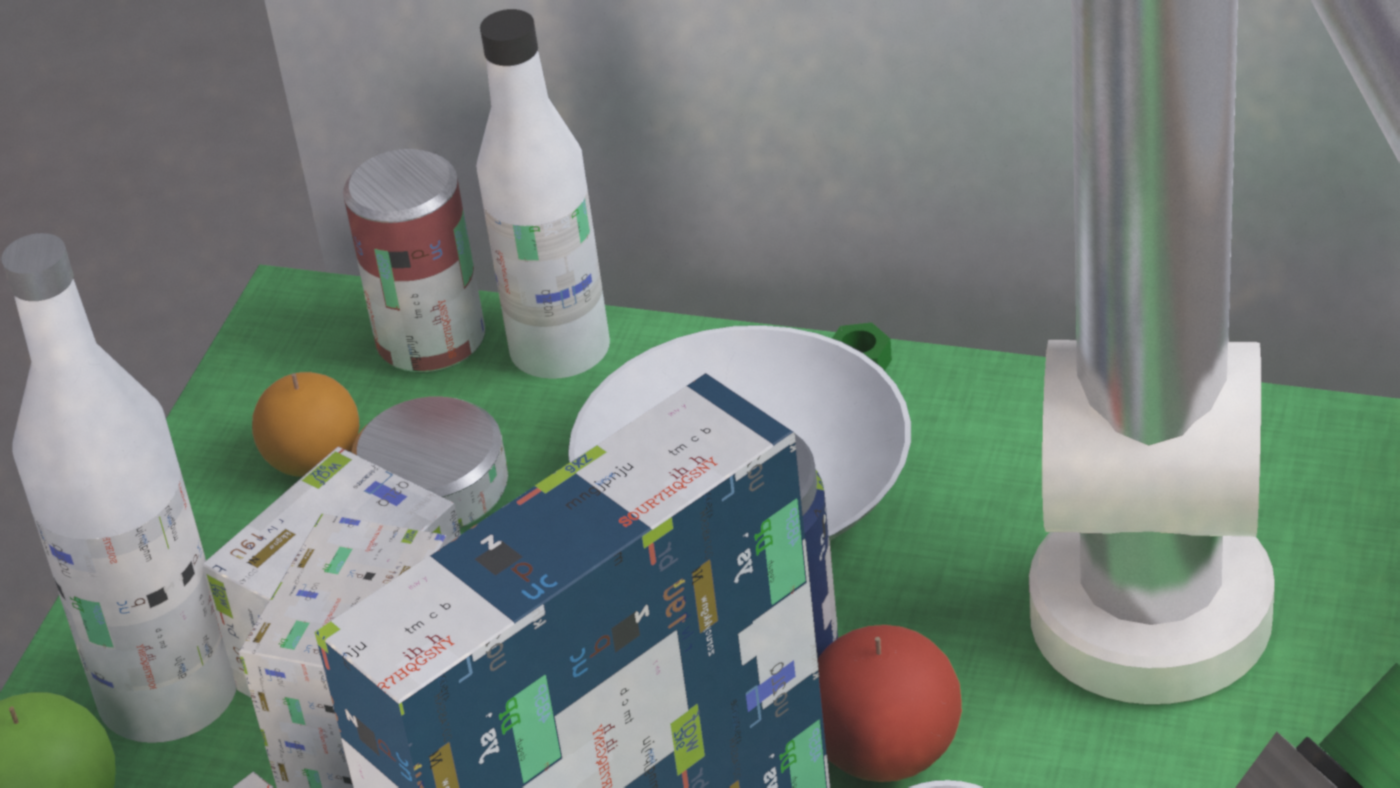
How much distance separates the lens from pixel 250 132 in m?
3.30

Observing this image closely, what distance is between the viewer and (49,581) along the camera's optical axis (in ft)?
9.21

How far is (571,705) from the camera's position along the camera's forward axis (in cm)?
127.2

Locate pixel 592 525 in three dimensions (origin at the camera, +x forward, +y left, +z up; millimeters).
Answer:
(1258, 44, -54)

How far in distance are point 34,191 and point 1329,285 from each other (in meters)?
1.83

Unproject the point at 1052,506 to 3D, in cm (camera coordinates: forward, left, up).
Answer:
(148.8, -17.2, -5.5)

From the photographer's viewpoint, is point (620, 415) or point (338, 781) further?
point (620, 415)

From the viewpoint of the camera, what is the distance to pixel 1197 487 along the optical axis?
4.822ft

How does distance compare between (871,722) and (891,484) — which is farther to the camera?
(891,484)

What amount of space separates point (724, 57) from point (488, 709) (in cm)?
67.1

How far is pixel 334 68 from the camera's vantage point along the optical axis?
1905 mm

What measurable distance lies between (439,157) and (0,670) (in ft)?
3.76

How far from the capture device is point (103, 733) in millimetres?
1542

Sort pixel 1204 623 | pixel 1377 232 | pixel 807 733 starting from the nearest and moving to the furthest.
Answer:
pixel 807 733
pixel 1204 623
pixel 1377 232

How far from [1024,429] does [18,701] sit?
1.883 ft

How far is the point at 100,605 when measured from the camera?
1.53 meters

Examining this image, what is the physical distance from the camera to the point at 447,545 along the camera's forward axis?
125.7 cm

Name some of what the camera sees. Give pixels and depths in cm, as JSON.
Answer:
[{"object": "bottle", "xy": [537, 212], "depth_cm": 170.7}]
